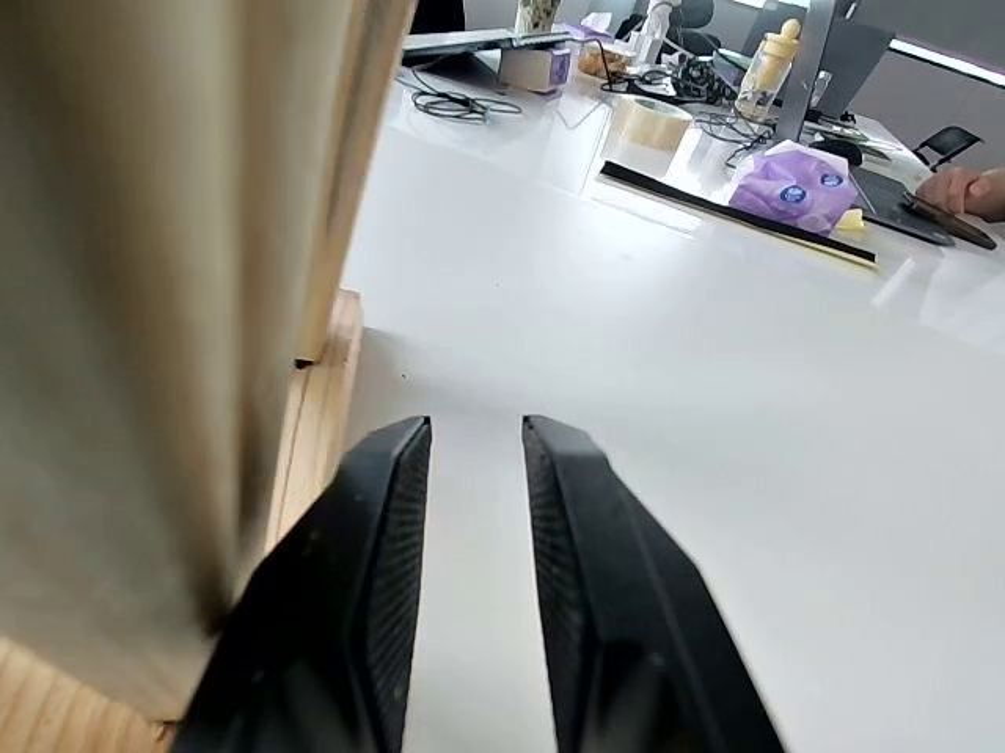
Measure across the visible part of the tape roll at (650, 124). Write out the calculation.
Physical span ~ 10.2 cm
Opposite edges: (616, 115), (685, 132)
Span in the image = sqrt((685 - 616)**2 + (132 - 115)**2) = 71 px
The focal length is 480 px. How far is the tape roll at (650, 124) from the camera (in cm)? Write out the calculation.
Distance = focal length * physical span / span in the image = 480 * 10.2 / 71 = 69.0 cm
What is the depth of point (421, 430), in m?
0.093
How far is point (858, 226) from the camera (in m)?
0.547
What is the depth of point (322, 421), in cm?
18.2
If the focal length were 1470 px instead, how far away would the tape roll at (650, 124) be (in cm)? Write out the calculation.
Distance = focal length * physical span / span in the image = 1470 * 10.2 / 71 = 211.2 cm
